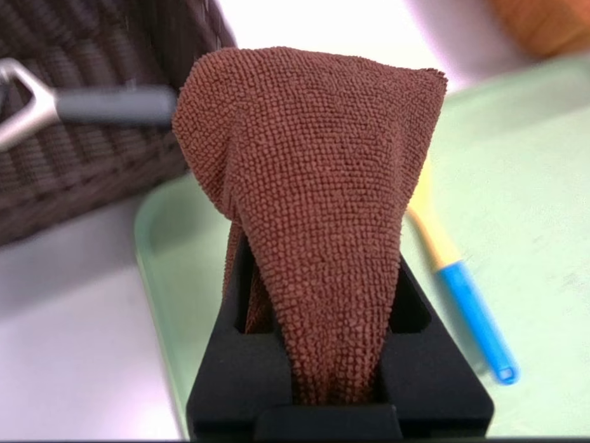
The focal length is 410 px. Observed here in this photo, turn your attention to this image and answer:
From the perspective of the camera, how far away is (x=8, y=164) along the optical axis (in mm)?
279

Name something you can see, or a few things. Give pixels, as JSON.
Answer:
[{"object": "brown towel", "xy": [315, 180]}]

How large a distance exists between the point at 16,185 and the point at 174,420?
19.5 centimetres

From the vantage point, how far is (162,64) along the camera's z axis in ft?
1.017

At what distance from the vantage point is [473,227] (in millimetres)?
301

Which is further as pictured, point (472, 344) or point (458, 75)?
point (458, 75)

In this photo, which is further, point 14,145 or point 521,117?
point 521,117

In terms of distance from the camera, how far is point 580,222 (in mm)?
307

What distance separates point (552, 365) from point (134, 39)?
382mm

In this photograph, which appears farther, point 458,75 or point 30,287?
point 458,75

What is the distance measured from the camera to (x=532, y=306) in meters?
0.288

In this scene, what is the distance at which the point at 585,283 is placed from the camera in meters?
0.295

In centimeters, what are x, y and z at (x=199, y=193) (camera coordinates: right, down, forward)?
(-6.9, -2.0, 29.1)

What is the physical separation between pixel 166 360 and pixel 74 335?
6.4cm

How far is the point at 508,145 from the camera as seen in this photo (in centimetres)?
32.1

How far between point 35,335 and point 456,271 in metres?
0.281

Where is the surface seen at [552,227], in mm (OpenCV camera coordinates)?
(186, 5, 305)

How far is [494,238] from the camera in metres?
0.300
